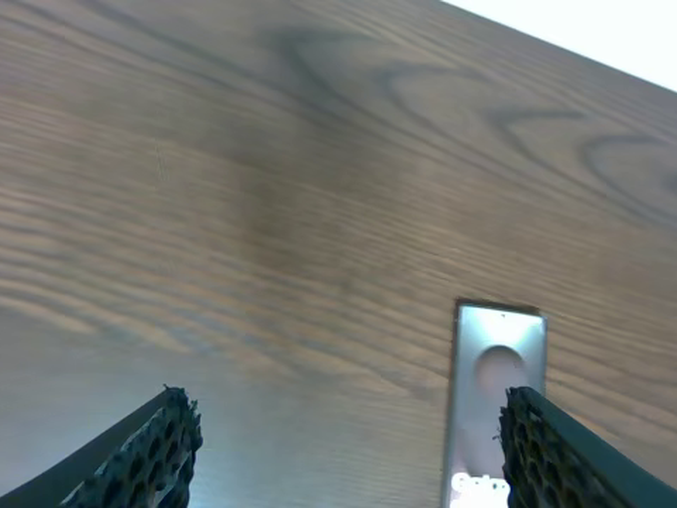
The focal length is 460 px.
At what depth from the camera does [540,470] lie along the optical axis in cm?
8.0

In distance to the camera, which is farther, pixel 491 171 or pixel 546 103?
pixel 546 103

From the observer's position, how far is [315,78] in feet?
1.220

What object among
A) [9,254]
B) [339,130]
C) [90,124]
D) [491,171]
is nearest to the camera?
[9,254]

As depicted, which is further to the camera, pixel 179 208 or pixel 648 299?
pixel 648 299

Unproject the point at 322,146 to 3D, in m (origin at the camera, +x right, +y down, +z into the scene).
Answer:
(-0.013, -0.085, 0.362)

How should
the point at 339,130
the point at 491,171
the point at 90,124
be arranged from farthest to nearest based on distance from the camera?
1. the point at 491,171
2. the point at 339,130
3. the point at 90,124

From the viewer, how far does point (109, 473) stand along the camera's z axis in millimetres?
69

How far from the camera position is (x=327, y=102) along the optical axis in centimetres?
37.0

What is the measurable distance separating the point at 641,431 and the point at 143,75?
0.490 m

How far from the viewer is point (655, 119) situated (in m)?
0.453

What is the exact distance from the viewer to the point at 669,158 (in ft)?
1.469

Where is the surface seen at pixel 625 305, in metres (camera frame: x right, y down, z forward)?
(0.253, 0.045, 0.401)

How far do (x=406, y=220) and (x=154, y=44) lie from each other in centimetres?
23.6

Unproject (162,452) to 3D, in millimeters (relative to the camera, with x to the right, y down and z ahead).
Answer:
(-33, 37, 86)

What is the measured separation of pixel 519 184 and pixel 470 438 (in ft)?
0.706

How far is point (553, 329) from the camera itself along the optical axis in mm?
379

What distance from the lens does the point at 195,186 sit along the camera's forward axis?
332mm

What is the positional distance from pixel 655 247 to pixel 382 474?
1.063 feet

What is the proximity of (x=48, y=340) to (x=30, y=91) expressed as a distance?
0.570 feet

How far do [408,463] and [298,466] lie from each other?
0.263ft

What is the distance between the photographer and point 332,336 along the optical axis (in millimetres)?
334

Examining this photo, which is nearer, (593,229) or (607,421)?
(607,421)
